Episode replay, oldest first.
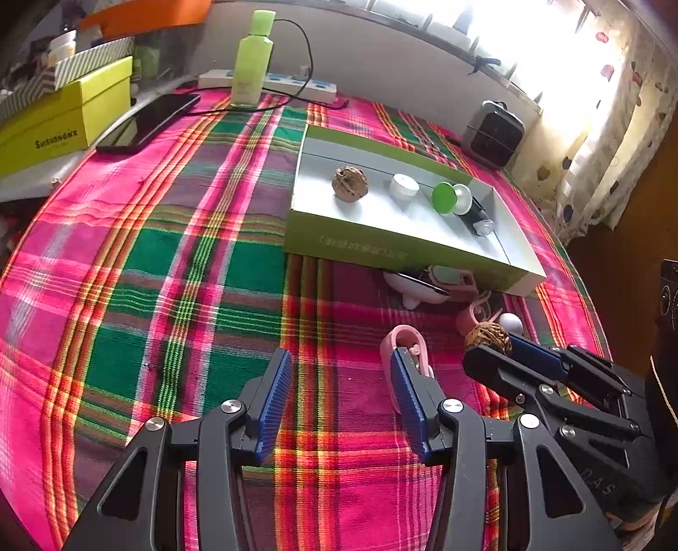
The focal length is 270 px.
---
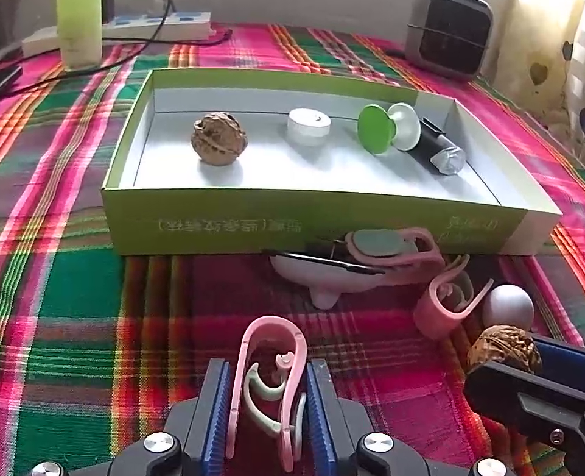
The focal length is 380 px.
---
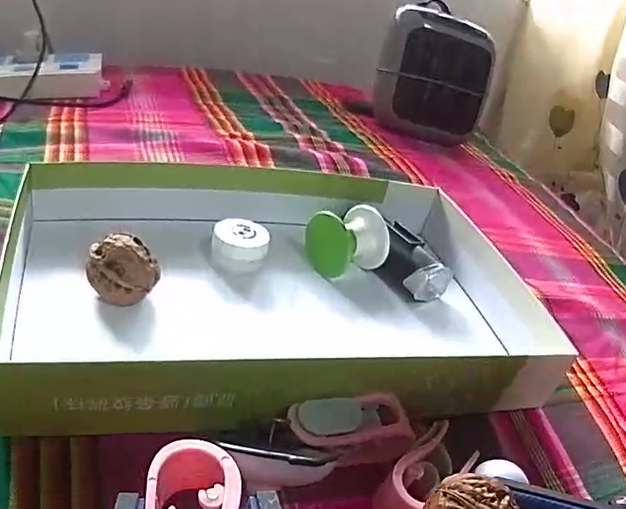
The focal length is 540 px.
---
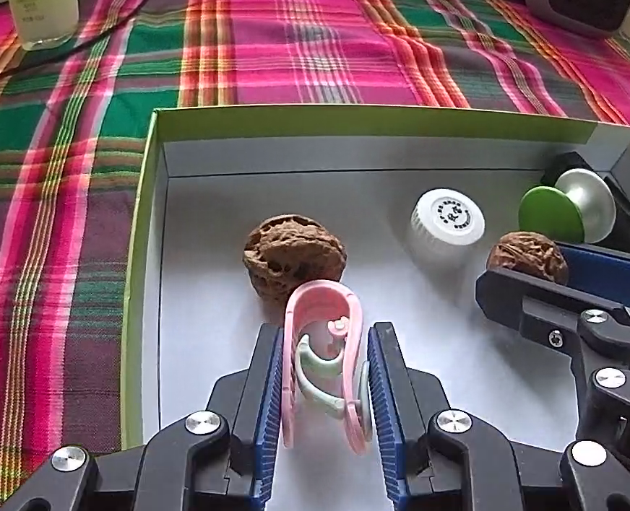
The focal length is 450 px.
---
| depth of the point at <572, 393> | 13.8 cm. |
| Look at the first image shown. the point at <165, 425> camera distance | 6.0 cm. |
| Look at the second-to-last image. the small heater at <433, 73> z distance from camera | 51.0 cm. |
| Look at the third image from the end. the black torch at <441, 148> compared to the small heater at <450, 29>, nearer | The black torch. |
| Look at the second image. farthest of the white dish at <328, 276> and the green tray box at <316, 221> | The green tray box. |
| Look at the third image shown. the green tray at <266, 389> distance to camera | 17.3 cm. |
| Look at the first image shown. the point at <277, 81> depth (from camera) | 36.2 cm. |
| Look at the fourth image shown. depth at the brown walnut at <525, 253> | 14.0 cm. |
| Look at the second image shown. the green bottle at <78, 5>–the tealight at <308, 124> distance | 27.3 cm. |
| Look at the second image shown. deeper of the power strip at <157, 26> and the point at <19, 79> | The power strip at <157, 26>. |
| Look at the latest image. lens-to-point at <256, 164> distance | 17.4 cm. |
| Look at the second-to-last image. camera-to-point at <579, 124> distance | 76.3 cm. |
